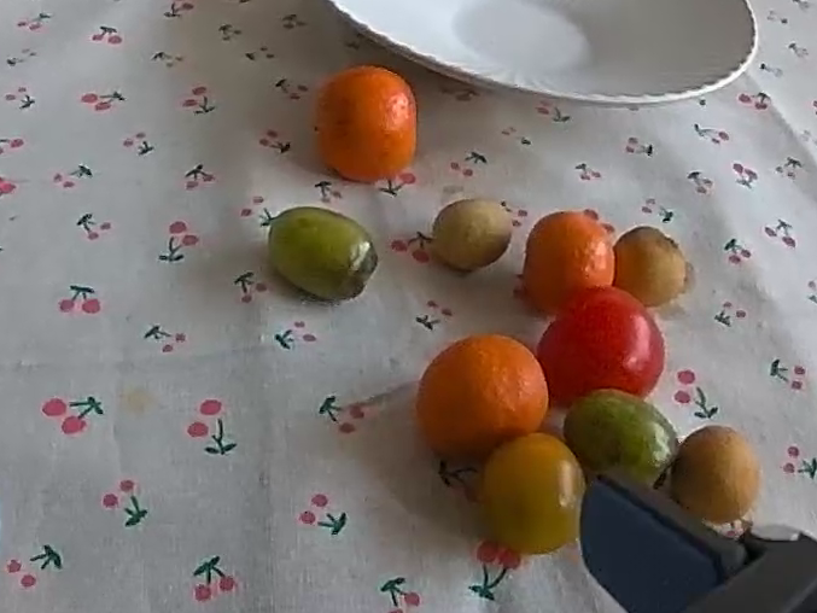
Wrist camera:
If the gripper drifted off the orange at [484, 393] and ended up over the green fruit at [324, 252], which way did it drift, right or left?

left

If the green fruit at [324, 252] and the orange at [484, 393] swapped places, would the green fruit at [324, 252] end up farther left in the picture?

no

If a horizontal line swept up the image from its bottom edge, which would it touch first, the green fruit at [324, 252] or the orange at [484, 393]?

the orange

